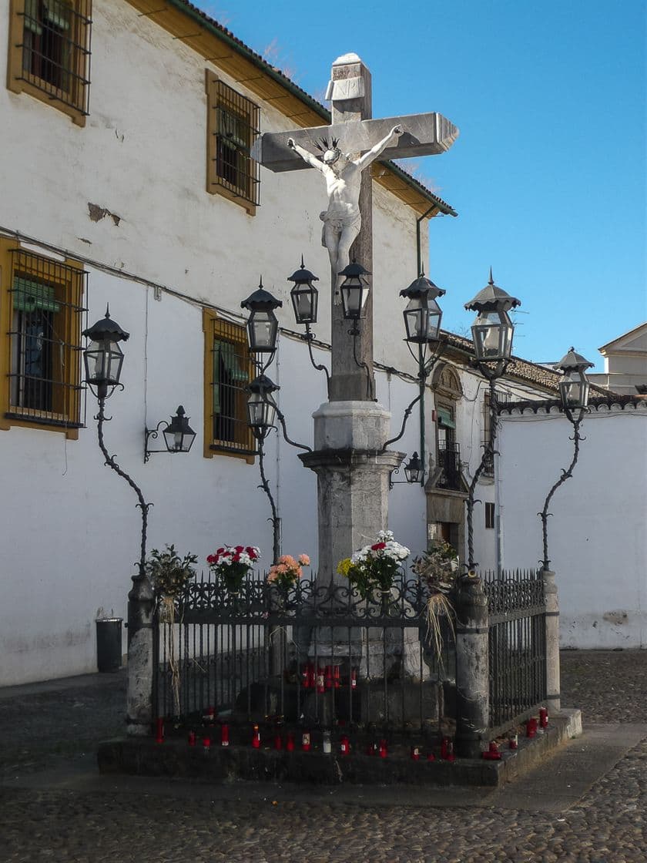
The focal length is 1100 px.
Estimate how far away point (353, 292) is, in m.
7.141
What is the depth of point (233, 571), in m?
6.988
